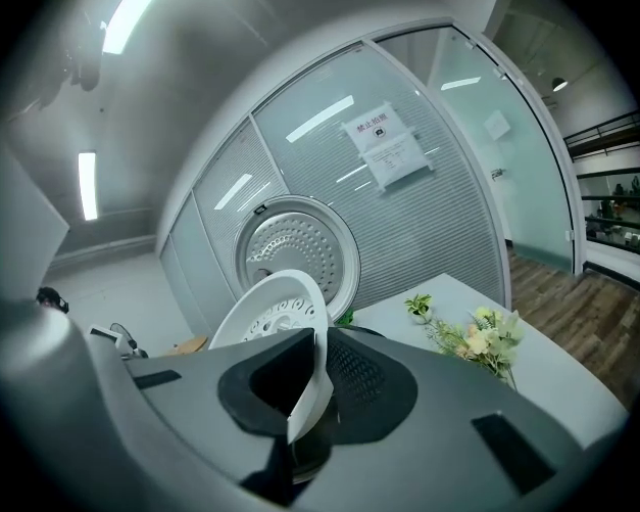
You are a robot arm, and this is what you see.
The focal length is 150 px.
Operator: Need depth of the point at (x=357, y=145) from the camera.
Robot: about 0.785m
Operator: Need depth of the point at (x=437, y=306) from the camera.
Robot: about 0.435m
Operator: Need depth of the point at (x=240, y=230) from the camera.
Robot: about 0.300m
